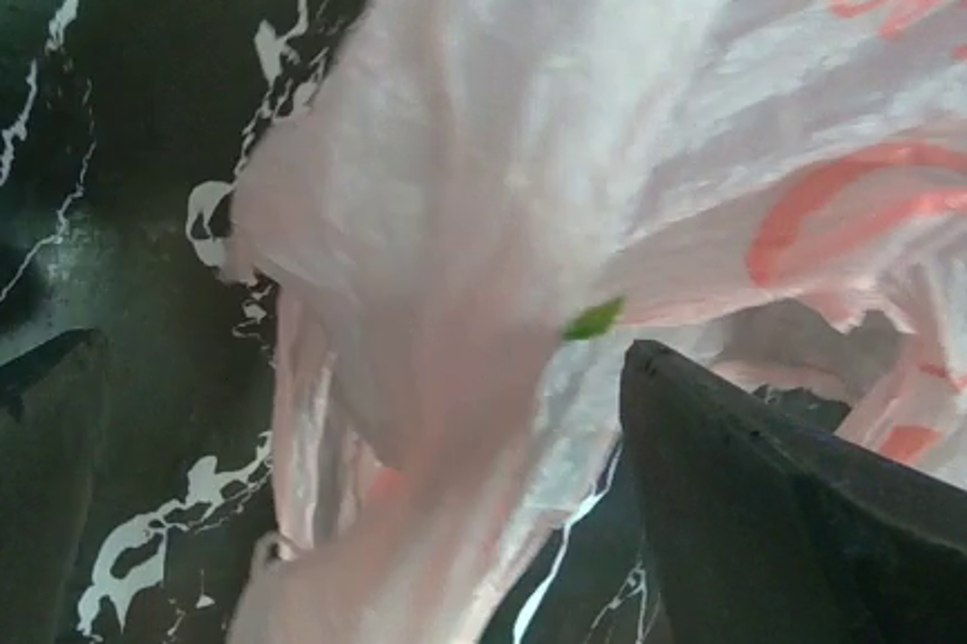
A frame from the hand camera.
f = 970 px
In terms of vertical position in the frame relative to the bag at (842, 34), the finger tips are further down.
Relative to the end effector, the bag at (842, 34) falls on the right.
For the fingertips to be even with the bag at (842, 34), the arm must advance 0.059 m.
